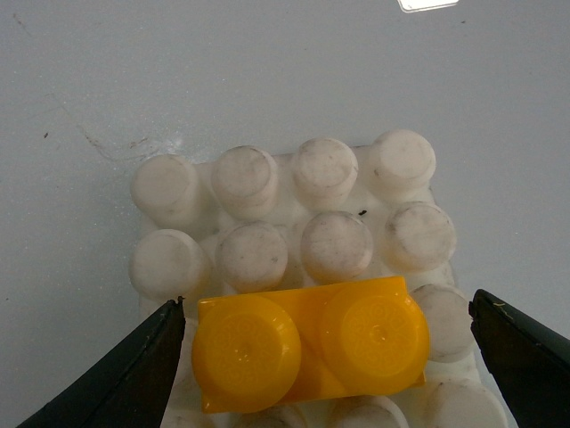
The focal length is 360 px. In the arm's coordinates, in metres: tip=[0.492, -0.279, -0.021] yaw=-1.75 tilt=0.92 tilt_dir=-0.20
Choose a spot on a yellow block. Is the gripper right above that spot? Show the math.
Yellow block: at (270, 348)
Where the gripper would land: (316, 293)
Gap right in the image ≈ -0.013 m
Gap up in the image ≈ -0.014 m
Image right, in the arm's axes = (cos(yaw), sin(yaw)) = (cos(-1.75), sin(-1.75)) = (-0.178, -0.984)
Image up, in the arm's axes = (-sin(yaw), cos(yaw)) = (0.984, -0.178)
Move = gap right · image right + gap up · image up = -0.013 · (-0.178, -0.984) + (-0.014) · (0.984, -0.178) = (-0.011, 0.015) m
New position = tip + move = (0.492, -0.279) + (-0.011, 0.015) = (0.481, -0.264) m
Length of the move = √((-0.011)² + 0.015²) = 0.019 m
Lined up (within 0.02 m)? 0.019 < 0.02, so yes
